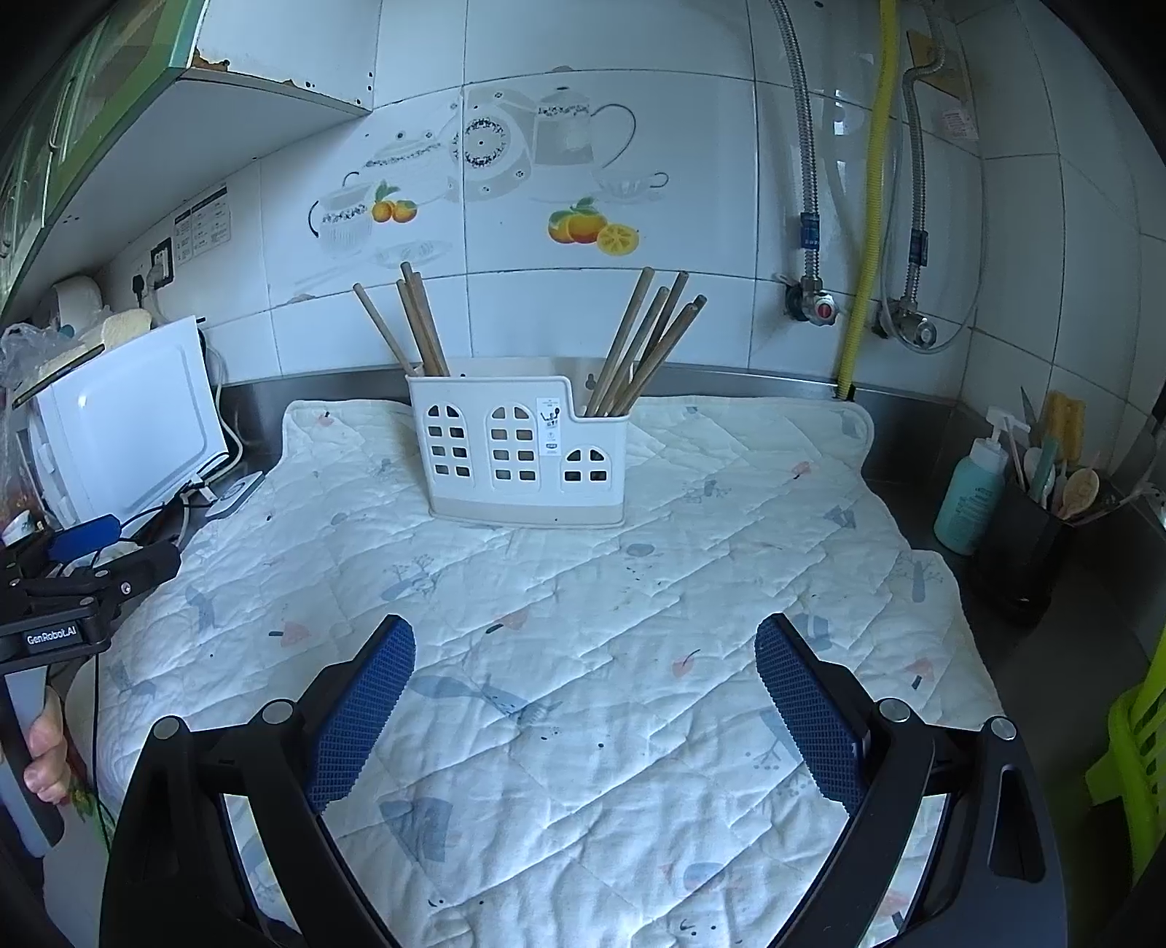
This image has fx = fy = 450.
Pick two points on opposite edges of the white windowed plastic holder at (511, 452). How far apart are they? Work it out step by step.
Real size ≈ 15.7 cm
Opposite edges: (517, 359), (517, 525)
Apparent size = 525 − 359 = 166 px
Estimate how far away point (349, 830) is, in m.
0.168
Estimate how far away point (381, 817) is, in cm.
17.9
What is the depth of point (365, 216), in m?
0.441
